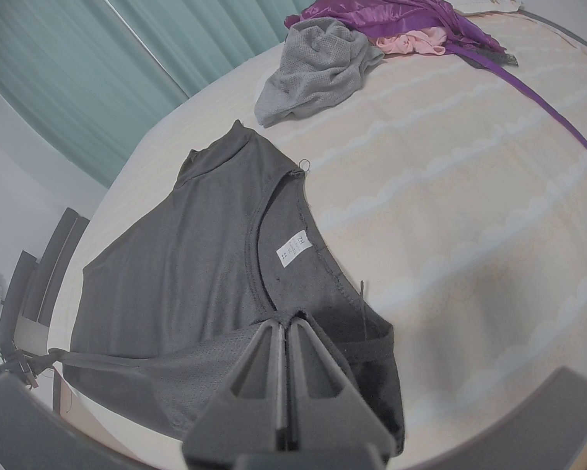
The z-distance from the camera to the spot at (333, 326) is 0.12 m.
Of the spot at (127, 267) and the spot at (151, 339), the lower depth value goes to the spot at (151, 339).
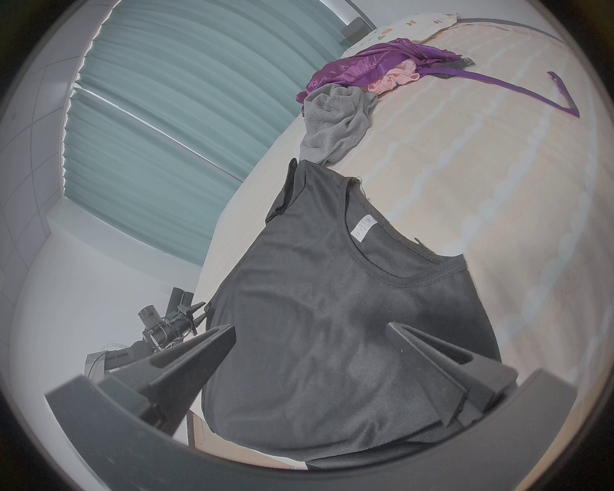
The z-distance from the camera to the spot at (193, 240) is 1.98 m.
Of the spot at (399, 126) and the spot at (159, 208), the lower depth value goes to the spot at (399, 126).
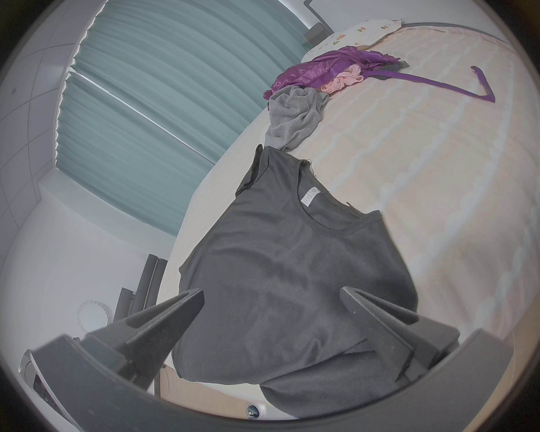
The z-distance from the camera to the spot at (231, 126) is 1.36 m.
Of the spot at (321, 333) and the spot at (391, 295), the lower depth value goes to the spot at (391, 295).
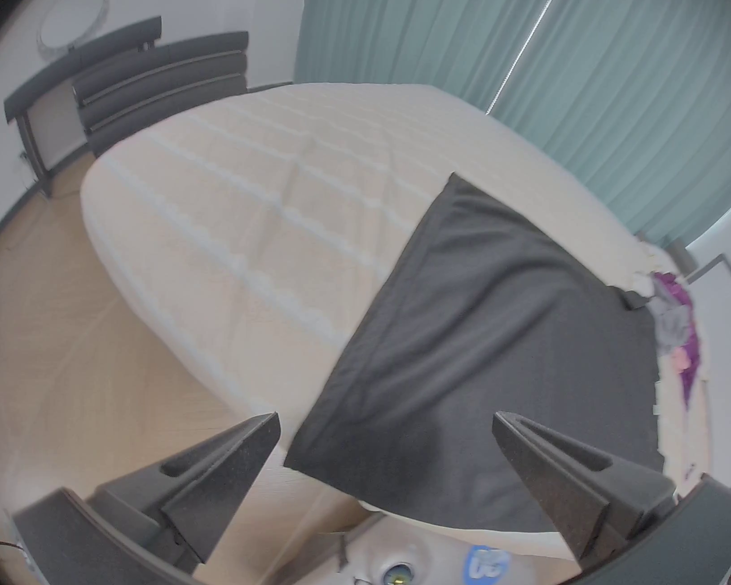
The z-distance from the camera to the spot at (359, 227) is 0.24 m.
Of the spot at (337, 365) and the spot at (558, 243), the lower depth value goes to the spot at (337, 365).
